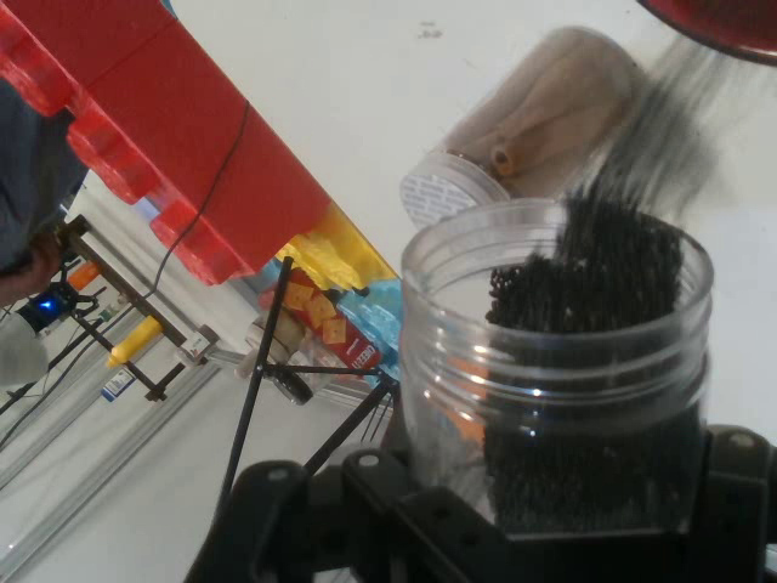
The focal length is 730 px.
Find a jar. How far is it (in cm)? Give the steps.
Location: (525, 142)
Opposite edges: (484, 101), (566, 184)
Apparent span = sqrt((566 - 484)^2 + (184 - 101)^2) = 117 px
Actual span ≈ 5.7 cm
Distance from the camera = focal length * actual span / apparent span = 730 * 5.7 / 117 = 35.6 cm
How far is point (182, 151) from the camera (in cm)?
89.4
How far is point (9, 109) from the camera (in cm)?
100.1
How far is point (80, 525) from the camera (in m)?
2.347
